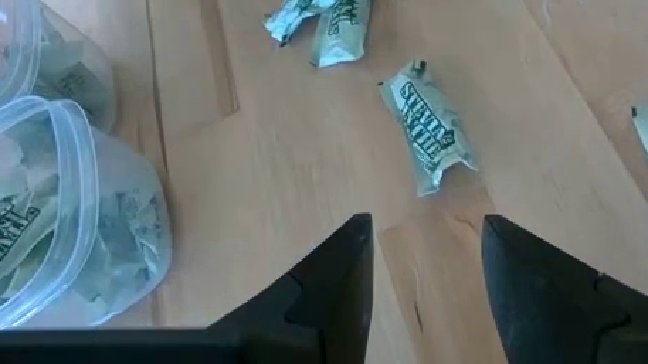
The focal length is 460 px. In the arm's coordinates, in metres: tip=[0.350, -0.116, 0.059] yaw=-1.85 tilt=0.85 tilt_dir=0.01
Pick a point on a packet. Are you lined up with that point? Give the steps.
Packet: pixel (419, 106)
Going straight down, the gripper lands at: (465, 275)
Offset right in the picture ≈ -0.010 m
Offset up in the picture ≈ 0.059 m
Picture right, in the arm's axes = (cos(yaw), sin(yaw)) = (cos(-1.85), sin(-1.85)) = (-0.276, -0.961)
Picture up, in the arm's axes = (-sin(yaw), cos(yaw)) = (0.961, -0.276)
Move = offset right * picture right + offset up * picture up = -0.010 * (-0.276, -0.961) + 0.059 * (0.961, -0.276) = (0.059, -0.007) m
New position = tip + move = (0.350, -0.116) + (0.059, -0.007) = (0.409, -0.123) m
Length of the move = sqrt(0.059^2 + (-0.007)^2) = 0.059 m
Lined up (within 0.02 m)? 0.059 >= 0.02, so no
